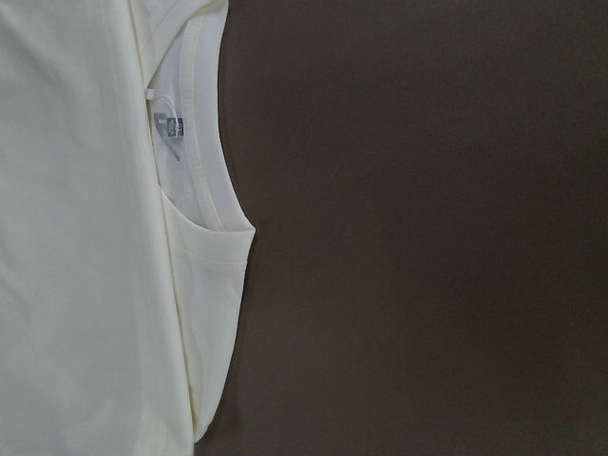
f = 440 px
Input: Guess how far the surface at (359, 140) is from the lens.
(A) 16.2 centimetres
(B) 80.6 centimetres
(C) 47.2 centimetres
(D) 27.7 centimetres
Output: D
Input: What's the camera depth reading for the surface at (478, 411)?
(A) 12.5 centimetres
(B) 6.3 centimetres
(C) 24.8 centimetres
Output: C
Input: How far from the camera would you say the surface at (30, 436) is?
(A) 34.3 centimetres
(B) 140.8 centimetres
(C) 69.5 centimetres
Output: A
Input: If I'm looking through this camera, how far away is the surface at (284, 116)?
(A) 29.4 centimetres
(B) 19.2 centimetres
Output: A
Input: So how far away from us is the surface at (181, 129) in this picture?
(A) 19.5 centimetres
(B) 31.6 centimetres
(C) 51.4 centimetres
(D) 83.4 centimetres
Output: B
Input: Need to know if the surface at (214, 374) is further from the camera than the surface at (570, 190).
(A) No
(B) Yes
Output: B
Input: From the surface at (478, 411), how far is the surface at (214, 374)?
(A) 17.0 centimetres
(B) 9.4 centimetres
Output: A
